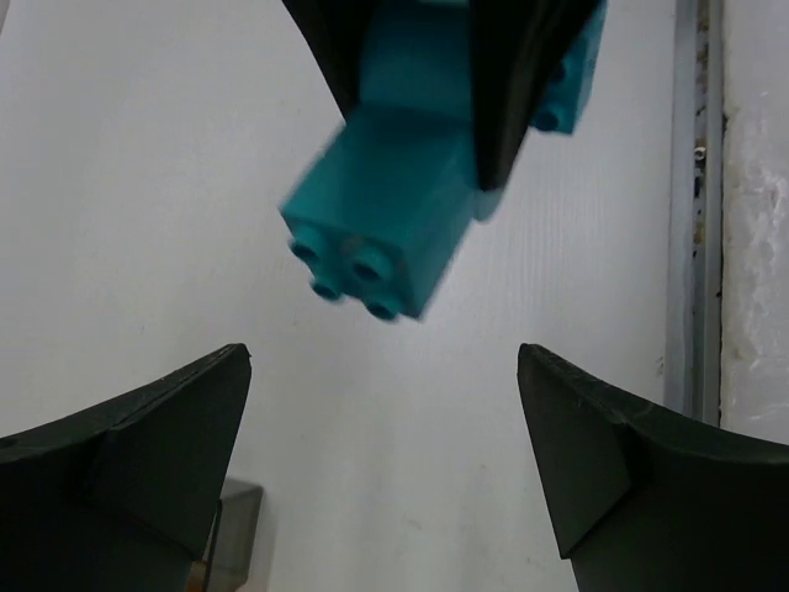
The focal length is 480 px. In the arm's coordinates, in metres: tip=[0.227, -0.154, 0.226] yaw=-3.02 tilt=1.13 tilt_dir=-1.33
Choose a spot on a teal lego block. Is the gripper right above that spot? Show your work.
Teal lego block: pixel (560, 111)
Where the gripper would land: (465, 387)
Gap right in the picture ≈ 0.058 m
Gap up in the picture ≈ 0.060 m
Picture right, in the arm's axes = (cos(yaw), sin(yaw)) = (cos(-3.02), sin(-3.02)) = (-0.993, -0.121)
Picture up, in the arm's axes = (-sin(yaw), cos(yaw)) = (0.121, -0.993)
Move = gap right · picture right + gap up · picture up = 0.058 · (-0.993, -0.121) + 0.060 · (0.121, -0.993) = (-0.050, -0.067) m
Goal = tip + move = (0.227, -0.154) + (-0.050, -0.067) = (0.177, -0.221) m
Distance to move = √((-0.050)² + (-0.067)²) = 0.084 m
Lined up (within 0.02 m)? 0.084 ≥ 0.02, so no
